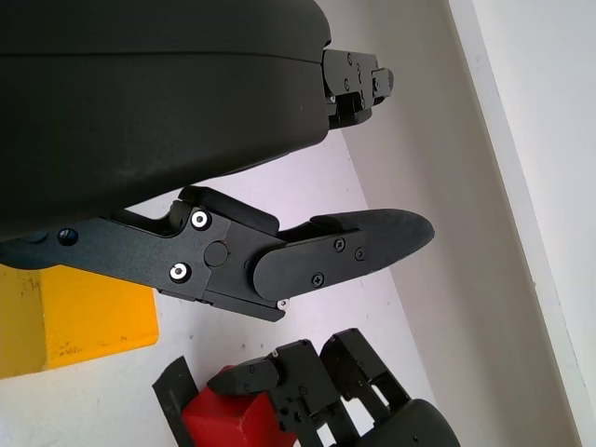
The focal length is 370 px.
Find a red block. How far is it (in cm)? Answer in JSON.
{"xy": [218, 421], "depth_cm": 21.5}
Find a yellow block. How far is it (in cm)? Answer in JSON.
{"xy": [65, 316], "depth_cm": 13.7}
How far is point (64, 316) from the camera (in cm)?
13.7
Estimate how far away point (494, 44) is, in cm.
54.7
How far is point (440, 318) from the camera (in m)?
0.676
